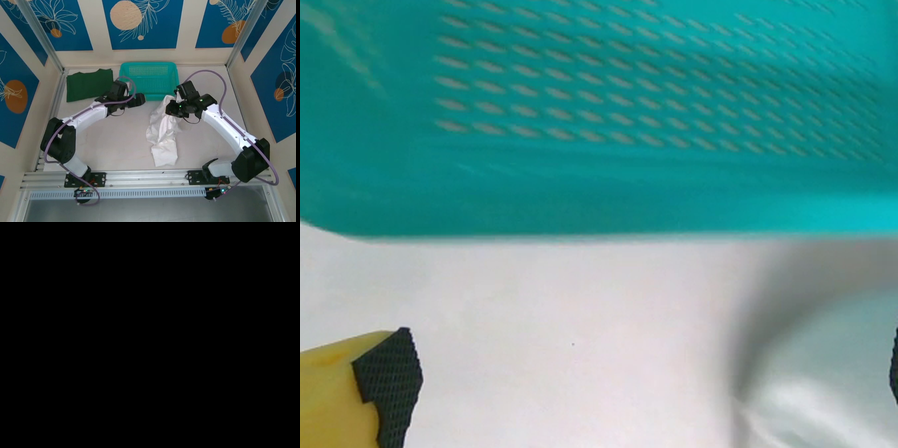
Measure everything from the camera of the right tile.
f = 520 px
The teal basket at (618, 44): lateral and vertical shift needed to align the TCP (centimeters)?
1.5 left, 1.4 up
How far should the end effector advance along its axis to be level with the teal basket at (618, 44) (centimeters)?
18.2
